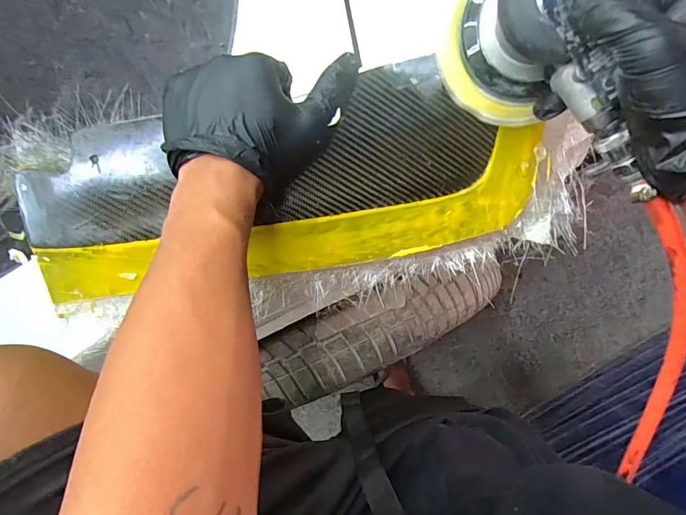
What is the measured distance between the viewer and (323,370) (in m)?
0.58

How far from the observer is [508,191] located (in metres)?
0.35

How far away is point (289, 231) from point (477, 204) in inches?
6.36

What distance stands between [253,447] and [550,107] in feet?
0.92

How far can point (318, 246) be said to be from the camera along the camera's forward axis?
1.109 ft

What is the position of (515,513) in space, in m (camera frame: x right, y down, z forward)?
(0.106, 0.157, 0.249)

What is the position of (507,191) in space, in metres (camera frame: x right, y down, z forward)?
(0.142, -0.057, 0.351)

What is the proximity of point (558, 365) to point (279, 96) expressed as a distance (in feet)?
4.37

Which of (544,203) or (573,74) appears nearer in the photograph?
(573,74)

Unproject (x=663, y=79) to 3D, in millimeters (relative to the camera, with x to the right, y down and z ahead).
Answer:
(169, -94, 214)

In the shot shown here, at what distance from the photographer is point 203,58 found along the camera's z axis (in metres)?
0.39

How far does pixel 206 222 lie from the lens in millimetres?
243

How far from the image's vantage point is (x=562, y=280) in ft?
4.35

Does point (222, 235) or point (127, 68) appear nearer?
point (222, 235)

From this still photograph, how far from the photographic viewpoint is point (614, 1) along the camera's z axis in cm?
21.5

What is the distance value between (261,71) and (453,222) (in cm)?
19.3

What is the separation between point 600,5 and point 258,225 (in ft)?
0.85

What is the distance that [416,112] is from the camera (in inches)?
12.97

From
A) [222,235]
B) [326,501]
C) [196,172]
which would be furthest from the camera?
[326,501]

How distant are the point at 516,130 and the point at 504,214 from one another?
0.07 meters

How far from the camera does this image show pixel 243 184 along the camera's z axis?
26.3cm

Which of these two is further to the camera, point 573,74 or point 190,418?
point 573,74

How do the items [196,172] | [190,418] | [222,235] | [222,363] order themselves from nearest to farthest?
[190,418]
[222,363]
[222,235]
[196,172]
